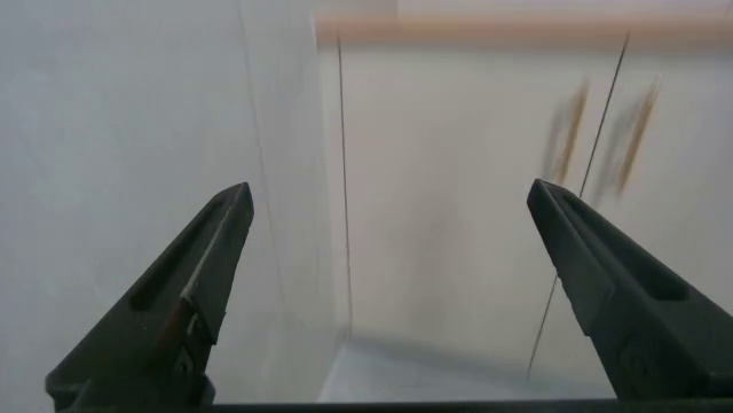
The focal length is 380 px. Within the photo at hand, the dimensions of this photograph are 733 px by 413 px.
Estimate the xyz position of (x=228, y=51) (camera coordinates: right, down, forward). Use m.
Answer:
(-0.173, -0.192, 0.451)

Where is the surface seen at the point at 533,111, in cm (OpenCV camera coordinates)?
(24.4, -14.5, 56.0)

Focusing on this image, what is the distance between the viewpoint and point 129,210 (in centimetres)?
32.4

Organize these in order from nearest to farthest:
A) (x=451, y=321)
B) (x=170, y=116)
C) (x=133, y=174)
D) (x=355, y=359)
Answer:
(x=133, y=174) < (x=170, y=116) < (x=451, y=321) < (x=355, y=359)

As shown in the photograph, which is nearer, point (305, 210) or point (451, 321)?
point (305, 210)

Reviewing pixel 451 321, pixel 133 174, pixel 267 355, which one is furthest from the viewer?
pixel 451 321

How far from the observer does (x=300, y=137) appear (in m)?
0.607

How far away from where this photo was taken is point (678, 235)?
1.946 feet

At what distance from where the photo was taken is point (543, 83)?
0.537 meters

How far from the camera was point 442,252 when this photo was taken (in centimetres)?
72.5

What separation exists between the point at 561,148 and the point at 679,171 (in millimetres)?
167

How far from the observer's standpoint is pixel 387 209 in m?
0.709

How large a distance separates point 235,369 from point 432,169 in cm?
43.8

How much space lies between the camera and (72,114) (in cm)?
26.5

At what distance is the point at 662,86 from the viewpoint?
1.646 ft

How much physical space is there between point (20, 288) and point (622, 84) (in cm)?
67.9

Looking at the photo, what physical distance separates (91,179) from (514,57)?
1.724 ft

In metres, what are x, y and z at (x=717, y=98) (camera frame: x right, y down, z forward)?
(0.458, -0.146, 0.493)

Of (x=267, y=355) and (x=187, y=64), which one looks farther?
(x=267, y=355)

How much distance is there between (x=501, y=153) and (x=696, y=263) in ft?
1.209

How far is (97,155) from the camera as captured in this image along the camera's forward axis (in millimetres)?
291

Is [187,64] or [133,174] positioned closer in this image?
[133,174]

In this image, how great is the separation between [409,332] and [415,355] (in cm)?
13.5
